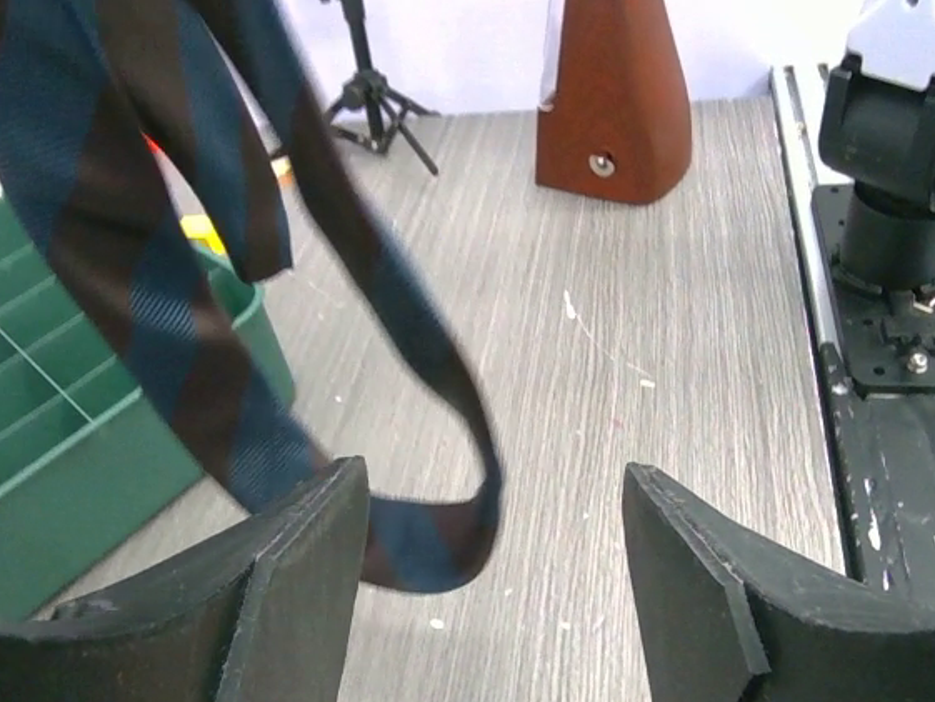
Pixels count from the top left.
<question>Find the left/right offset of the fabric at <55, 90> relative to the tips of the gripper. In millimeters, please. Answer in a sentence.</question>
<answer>Laterally, the fabric at <55, 90> lies away from the gripper tips by 81 millimetres left.</answer>
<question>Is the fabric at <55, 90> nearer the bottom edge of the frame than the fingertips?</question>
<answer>No.</answer>
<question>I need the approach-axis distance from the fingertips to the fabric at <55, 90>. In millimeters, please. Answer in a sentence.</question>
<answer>The fingertips would come level with the fabric at <55, 90> after a forward move of 47 millimetres.</answer>
